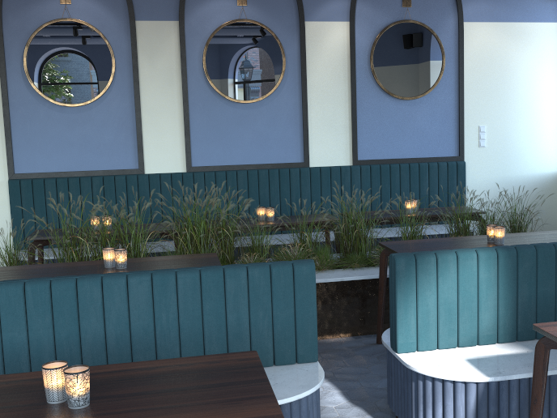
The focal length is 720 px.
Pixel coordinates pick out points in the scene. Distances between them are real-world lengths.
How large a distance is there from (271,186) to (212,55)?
1.48 metres

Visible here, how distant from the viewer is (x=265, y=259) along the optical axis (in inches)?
222

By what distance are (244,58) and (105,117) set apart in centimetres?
153

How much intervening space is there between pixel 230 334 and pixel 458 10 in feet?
18.4

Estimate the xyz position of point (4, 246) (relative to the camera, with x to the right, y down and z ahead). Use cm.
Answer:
(-272, 38, 735)

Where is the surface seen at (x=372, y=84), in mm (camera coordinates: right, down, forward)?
(1023, -1348, 7743)

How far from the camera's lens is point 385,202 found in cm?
783

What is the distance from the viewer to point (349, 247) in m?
5.77

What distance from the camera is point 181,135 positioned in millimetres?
7495

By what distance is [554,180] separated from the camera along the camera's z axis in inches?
323

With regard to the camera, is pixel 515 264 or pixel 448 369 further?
pixel 515 264

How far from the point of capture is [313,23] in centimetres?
757

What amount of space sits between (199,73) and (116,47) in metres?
0.84

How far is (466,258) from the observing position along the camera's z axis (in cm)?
357

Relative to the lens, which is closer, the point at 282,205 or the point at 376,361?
the point at 376,361

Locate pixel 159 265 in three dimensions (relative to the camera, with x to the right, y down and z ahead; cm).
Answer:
(-75, 35, 458)

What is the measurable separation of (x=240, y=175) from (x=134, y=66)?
1.51 m

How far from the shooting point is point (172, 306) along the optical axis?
3364 mm

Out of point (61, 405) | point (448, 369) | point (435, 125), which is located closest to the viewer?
point (61, 405)

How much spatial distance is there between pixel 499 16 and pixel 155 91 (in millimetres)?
3860

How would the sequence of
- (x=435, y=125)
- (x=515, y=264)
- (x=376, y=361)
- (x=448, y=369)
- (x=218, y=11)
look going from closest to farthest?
(x=448, y=369) → (x=515, y=264) → (x=376, y=361) → (x=218, y=11) → (x=435, y=125)

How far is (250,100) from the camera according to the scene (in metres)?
7.55

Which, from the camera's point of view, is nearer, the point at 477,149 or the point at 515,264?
the point at 515,264
